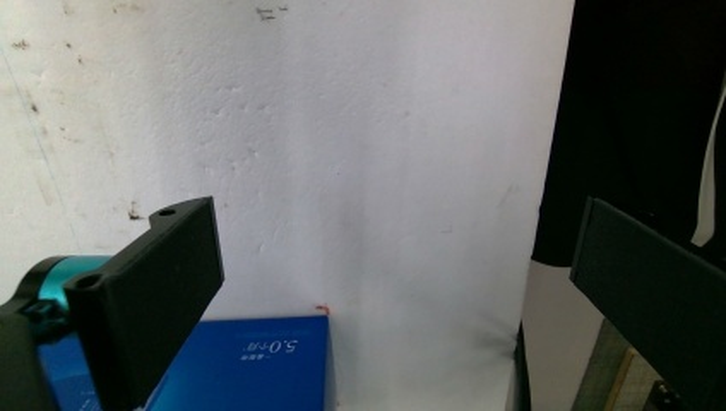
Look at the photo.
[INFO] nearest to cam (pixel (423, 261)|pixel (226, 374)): Pixel (226, 374).
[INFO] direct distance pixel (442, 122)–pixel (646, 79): 19 cm.
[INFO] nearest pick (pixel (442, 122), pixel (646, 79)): Pixel (442, 122).
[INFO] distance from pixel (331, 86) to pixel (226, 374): 18 cm.
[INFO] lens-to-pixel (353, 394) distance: 30 cm.
